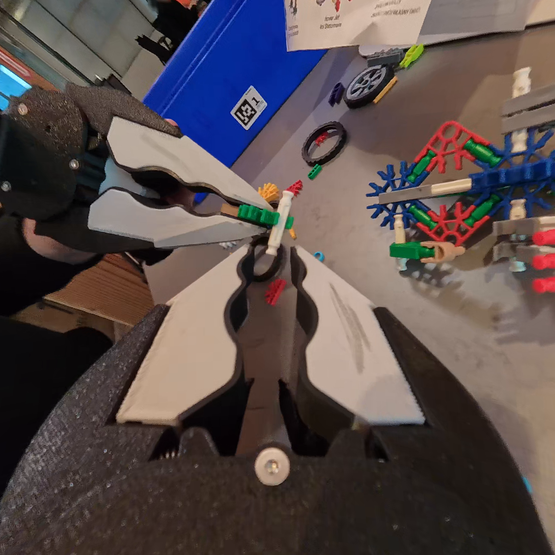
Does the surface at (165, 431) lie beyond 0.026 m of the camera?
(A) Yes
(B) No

(A) Yes

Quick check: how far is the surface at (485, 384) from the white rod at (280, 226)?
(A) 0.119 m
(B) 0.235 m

(A) 0.119 m

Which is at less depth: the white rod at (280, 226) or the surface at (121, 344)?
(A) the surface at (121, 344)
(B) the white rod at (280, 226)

(A) the surface at (121, 344)

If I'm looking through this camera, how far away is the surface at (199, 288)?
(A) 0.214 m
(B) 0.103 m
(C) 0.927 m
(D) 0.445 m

(B) 0.103 m

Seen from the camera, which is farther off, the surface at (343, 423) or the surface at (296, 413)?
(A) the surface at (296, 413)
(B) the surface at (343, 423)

(A) the surface at (296, 413)

